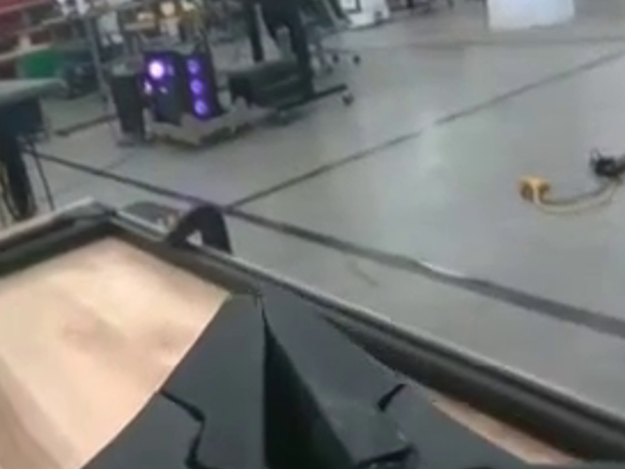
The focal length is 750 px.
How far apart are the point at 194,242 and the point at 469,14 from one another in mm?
6269

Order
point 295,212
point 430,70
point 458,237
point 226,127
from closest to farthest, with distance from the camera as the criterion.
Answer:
1. point 458,237
2. point 295,212
3. point 226,127
4. point 430,70

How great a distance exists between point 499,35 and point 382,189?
2.893 metres

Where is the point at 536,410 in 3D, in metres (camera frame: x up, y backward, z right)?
(-0.088, -0.408, 0.110)

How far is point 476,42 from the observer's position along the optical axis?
5854 mm

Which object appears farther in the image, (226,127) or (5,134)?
(226,127)

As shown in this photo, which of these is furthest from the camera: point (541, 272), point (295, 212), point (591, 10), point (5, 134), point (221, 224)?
point (591, 10)

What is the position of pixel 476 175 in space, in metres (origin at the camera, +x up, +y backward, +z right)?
(0.270, -3.526, 0.716)

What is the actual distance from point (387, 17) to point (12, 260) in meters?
5.975

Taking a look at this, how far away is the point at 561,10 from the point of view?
5548mm

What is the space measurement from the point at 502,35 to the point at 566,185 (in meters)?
2.985

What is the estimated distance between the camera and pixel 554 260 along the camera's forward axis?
2.654 meters

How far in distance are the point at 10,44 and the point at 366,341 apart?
5.286 m

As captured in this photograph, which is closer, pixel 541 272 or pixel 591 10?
pixel 541 272

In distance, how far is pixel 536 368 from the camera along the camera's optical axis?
2091 millimetres

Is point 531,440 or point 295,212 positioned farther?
point 295,212

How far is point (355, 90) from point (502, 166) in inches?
81.89

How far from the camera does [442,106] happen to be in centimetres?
472.3

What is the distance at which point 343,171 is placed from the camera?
3938mm

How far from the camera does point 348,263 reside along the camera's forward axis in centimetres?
290.1

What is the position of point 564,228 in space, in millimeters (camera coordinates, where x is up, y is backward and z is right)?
(27, -2870, 880)

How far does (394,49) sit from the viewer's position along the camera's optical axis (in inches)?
237.59

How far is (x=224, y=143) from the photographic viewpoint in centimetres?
492.0
